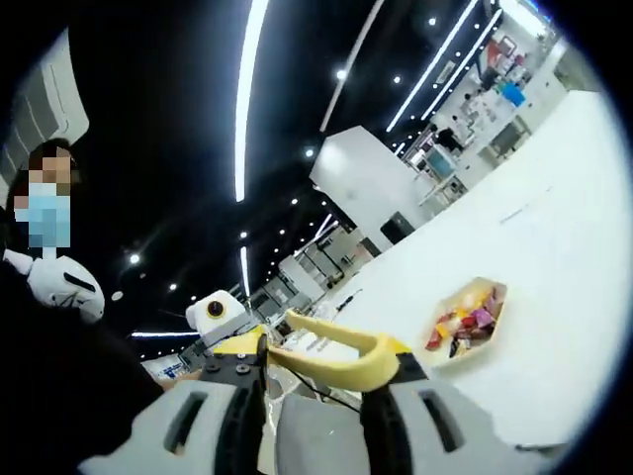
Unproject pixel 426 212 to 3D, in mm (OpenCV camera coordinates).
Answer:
(1797, -452, 2855)

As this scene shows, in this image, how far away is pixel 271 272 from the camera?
5.413 meters

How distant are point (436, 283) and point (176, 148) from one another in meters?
2.337

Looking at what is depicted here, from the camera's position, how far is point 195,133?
166.8 centimetres

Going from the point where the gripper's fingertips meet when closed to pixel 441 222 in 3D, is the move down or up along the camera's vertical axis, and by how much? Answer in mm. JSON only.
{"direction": "up", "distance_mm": 161}

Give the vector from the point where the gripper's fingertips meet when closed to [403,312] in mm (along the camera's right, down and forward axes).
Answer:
(272, 164, 443)

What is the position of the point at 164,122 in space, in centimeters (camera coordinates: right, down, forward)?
(-133.7, -108.6, 130.1)

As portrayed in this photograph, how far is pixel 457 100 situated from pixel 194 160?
253.49 inches

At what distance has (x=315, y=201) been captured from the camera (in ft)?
15.635

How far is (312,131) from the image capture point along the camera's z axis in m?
2.973

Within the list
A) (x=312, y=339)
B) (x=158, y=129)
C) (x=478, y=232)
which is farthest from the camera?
(x=158, y=129)

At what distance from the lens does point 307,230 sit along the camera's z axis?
5.184 meters

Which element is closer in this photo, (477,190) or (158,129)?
(477,190)

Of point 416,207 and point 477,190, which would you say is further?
point 416,207

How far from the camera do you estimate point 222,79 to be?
1.361 metres

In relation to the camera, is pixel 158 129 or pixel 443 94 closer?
pixel 158 129

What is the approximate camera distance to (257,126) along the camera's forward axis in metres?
2.212

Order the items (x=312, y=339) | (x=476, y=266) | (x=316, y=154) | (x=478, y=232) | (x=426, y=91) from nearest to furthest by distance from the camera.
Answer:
(x=476, y=266)
(x=478, y=232)
(x=312, y=339)
(x=316, y=154)
(x=426, y=91)

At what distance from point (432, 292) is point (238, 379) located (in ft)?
1.972

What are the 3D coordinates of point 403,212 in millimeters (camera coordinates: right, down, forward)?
(1344, -426, 2816)

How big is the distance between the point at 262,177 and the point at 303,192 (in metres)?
1.329

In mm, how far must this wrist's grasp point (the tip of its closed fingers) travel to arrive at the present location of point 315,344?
951

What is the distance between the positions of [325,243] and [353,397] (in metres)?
5.087

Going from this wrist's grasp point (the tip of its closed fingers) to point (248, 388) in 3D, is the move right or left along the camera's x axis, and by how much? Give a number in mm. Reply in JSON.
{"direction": "left", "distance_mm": 32}

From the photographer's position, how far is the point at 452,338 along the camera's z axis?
28.9 cm

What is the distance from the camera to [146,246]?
2.214m

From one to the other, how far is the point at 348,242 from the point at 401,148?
308.0 cm
